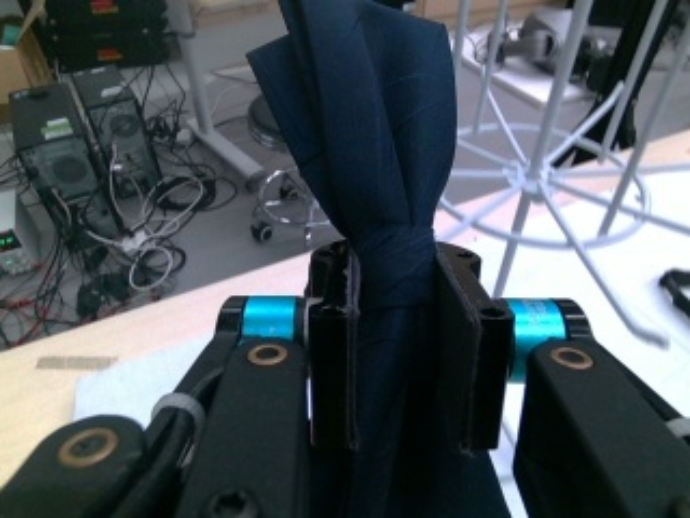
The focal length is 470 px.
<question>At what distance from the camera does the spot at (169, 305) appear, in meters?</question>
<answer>About 0.452m.</answer>
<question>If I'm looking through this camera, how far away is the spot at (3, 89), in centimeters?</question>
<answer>About 188.5cm.</answer>
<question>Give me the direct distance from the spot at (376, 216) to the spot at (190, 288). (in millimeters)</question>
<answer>About 1335mm.</answer>
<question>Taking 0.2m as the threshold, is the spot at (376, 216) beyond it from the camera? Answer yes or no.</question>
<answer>No.</answer>
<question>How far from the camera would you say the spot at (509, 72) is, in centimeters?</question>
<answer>About 231.3cm.</answer>
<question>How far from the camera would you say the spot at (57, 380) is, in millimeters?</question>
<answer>About 391mm.</answer>
